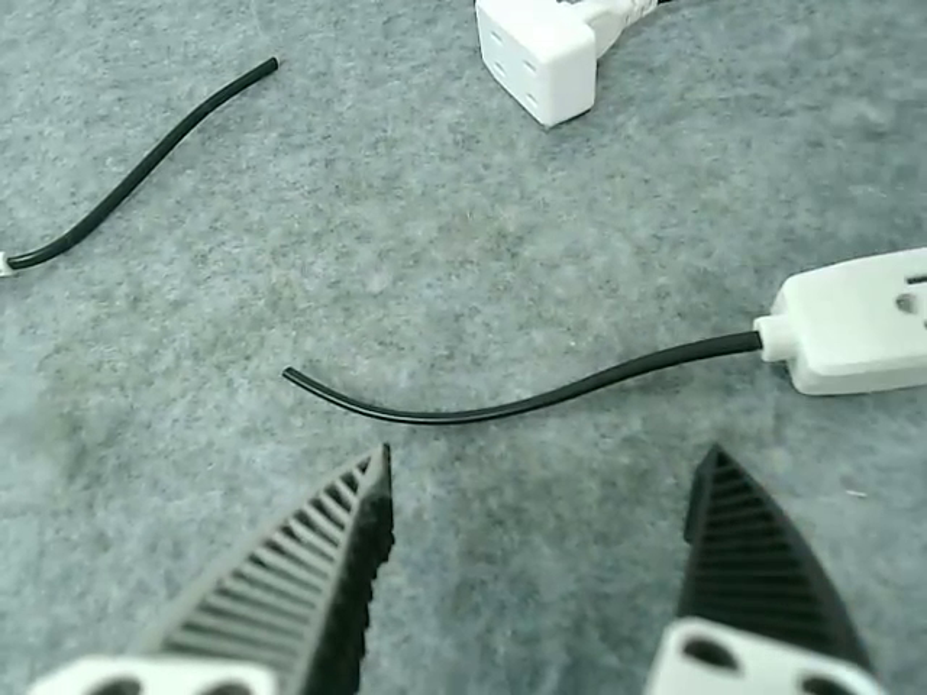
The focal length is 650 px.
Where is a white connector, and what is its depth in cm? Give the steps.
Position in the image: (848, 322)
Edge pixels: (837, 264), (855, 392)
Size in pixels = sqrt((855 - 837)^2 + (392 - 264)^2) = 129 px
Actual size ≈ 3.1 cm
Distance from the camera = focal length * actual size / size in pixels = 650 * 3.1 / 129 = 15.6 cm
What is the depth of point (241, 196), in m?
0.233
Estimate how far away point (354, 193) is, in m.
0.224
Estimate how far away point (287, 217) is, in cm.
22.4
